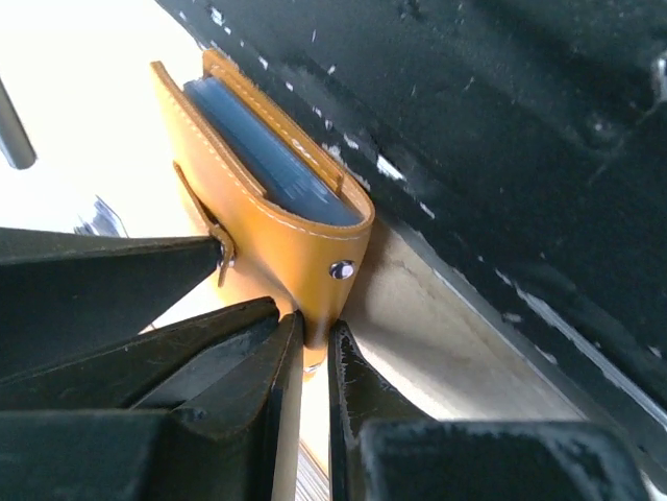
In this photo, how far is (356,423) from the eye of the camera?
67 mm

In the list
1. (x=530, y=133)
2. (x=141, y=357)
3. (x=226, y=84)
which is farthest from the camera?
(x=226, y=84)

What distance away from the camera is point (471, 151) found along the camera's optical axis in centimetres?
7.6

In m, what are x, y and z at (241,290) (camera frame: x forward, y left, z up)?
(0.159, 0.033, -0.014)

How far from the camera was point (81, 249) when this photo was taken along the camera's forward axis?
126 mm

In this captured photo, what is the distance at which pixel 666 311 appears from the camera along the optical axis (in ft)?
0.211

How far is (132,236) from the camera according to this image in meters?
0.340

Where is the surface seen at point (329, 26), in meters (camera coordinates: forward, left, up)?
(0.086, 0.001, 0.043)

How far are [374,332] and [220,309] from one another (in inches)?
1.86

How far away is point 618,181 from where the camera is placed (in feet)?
0.198

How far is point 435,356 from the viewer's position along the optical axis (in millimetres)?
122

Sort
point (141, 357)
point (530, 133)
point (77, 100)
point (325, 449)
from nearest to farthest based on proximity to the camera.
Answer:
point (325, 449)
point (530, 133)
point (141, 357)
point (77, 100)

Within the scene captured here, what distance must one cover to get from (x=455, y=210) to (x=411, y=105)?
2.1 cm

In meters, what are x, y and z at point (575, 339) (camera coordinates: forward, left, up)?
(0.080, -0.044, -0.016)

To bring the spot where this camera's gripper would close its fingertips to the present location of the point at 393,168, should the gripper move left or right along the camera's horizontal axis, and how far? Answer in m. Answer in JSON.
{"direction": "right", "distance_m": 0.018}

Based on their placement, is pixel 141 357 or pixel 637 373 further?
pixel 141 357

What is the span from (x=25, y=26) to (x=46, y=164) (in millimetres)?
266

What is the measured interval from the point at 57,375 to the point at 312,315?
6.4 cm

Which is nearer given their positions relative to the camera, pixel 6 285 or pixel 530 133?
pixel 530 133

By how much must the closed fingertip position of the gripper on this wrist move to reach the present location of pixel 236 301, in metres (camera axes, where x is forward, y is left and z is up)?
(0.020, 0.031, 0.007)

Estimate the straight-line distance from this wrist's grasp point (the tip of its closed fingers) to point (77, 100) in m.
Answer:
0.223

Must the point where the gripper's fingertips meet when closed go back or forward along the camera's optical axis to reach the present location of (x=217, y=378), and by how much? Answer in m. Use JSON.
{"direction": "back", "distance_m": 0.031}

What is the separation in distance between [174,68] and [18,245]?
0.075 m

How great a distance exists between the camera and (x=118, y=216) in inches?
13.63

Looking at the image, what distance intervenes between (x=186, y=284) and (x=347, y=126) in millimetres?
84

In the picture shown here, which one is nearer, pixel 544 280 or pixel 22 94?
pixel 544 280

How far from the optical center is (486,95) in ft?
0.227
